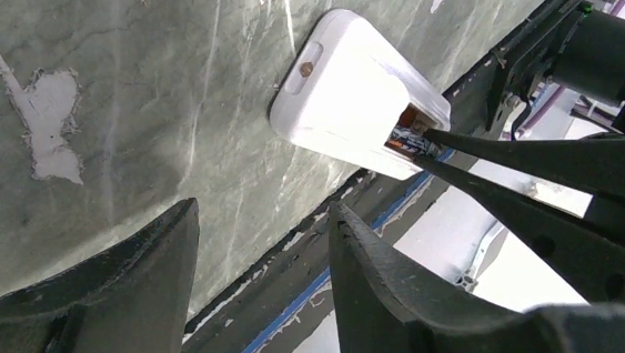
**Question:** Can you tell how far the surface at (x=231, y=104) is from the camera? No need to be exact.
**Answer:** The range from the camera to the surface at (x=231, y=104) is 6 in.

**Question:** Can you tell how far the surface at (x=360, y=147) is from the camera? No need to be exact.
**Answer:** The range from the camera to the surface at (x=360, y=147) is 8 in.

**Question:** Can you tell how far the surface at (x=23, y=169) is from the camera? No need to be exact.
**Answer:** The range from the camera to the surface at (x=23, y=169) is 4 in.

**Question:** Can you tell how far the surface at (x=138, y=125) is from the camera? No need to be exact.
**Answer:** The range from the camera to the surface at (x=138, y=125) is 5 in.

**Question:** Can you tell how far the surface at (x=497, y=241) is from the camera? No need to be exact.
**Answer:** The range from the camera to the surface at (x=497, y=241) is 30 in.

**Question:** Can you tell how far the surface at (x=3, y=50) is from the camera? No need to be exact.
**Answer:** The range from the camera to the surface at (x=3, y=50) is 4 in.

